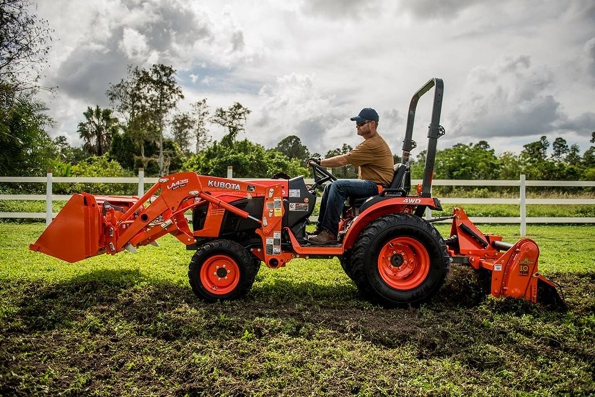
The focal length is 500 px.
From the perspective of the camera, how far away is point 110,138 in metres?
41.4

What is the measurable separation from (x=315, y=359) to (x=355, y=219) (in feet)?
6.44

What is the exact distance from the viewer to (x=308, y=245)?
18.3ft

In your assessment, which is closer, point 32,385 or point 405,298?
point 32,385

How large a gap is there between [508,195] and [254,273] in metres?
15.5

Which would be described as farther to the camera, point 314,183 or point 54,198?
point 54,198

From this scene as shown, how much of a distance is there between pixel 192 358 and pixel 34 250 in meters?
2.97

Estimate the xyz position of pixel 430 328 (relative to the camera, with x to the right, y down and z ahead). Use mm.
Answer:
(1229, 1201, 4578)

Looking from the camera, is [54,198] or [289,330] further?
[54,198]

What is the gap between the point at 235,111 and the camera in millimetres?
26203

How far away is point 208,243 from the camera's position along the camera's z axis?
5.48 m

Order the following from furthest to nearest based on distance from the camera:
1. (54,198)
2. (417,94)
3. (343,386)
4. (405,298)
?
(54,198) → (417,94) → (405,298) → (343,386)

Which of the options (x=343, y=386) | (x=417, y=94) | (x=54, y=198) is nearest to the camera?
(x=343, y=386)

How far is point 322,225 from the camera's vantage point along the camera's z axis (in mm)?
5730

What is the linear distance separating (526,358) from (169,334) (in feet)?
9.88

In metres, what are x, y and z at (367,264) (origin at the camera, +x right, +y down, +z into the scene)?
(0.75, 0.70, 5.30)

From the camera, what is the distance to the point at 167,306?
5.17m

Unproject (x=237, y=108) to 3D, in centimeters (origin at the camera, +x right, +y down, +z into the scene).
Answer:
(-319, -475, 2627)

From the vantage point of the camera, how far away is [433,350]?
4.14 metres

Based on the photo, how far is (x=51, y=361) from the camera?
12.6 feet

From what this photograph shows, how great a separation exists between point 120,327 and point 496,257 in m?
4.14

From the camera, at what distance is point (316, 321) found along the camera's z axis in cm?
474

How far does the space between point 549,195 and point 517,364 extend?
1632 cm
